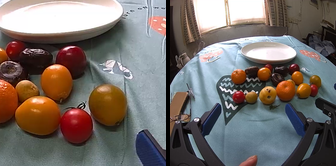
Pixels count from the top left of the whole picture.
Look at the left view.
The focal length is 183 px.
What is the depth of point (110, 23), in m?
0.269
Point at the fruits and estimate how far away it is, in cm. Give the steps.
Location: (37, 115)
Endpoints: (15, 115), (60, 115)
Size in pixels = 60 - 15 = 45 px
Real size ≈ 4.2 cm
Depth = focal length · real size / size in pixels = 183 · 4.2 / 45 = 17.1 cm
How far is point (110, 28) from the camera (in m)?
0.288
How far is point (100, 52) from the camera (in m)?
0.262
